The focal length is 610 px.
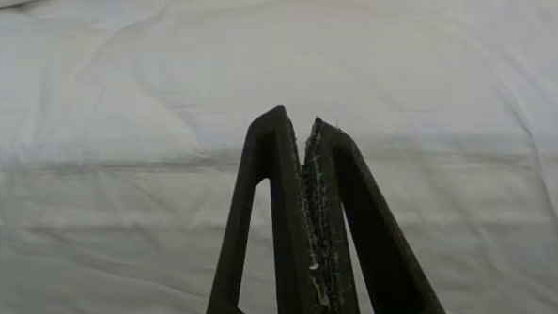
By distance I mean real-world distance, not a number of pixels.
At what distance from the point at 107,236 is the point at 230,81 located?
0.137 metres

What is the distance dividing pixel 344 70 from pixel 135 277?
0.211 meters

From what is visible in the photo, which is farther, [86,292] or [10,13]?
[10,13]

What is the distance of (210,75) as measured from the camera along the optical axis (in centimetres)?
42.6

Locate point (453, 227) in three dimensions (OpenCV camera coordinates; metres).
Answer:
(0.117, 0.048, 0.415)

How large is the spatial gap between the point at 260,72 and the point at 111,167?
0.403ft

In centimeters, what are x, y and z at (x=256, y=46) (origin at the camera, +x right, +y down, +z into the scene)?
(-1.8, -8.3, 45.5)

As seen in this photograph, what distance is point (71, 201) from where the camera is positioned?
0.401m

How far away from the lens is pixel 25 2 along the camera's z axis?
50.1cm

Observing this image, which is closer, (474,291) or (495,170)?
(495,170)

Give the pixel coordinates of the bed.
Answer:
(256, 268)

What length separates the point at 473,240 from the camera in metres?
0.420

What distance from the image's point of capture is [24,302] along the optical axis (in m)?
0.445

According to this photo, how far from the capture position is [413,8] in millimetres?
502

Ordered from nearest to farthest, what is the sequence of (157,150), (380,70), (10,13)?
(157,150)
(380,70)
(10,13)

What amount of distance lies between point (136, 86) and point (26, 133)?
8.0 cm

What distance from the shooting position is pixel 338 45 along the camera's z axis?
45.3 cm

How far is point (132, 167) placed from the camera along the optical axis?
0.394 m
